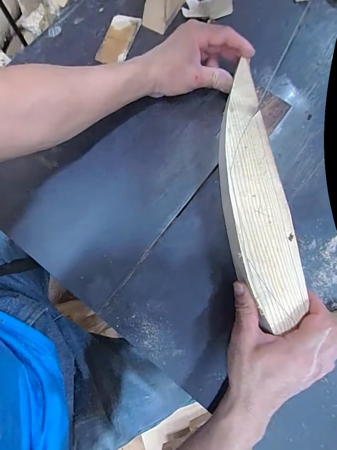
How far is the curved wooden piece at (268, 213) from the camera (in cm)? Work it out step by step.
Endpoints: (236, 68), (294, 328)
Physical size ≈ 32.6 cm
Apparent size = sqrt((294 - 236)^2 + (328 - 68)^2) = 266 px
Focal length ≈ 260 px
Depth = focal length * physical size / apparent size = 260 * 32.6 / 266 = 31.9 cm
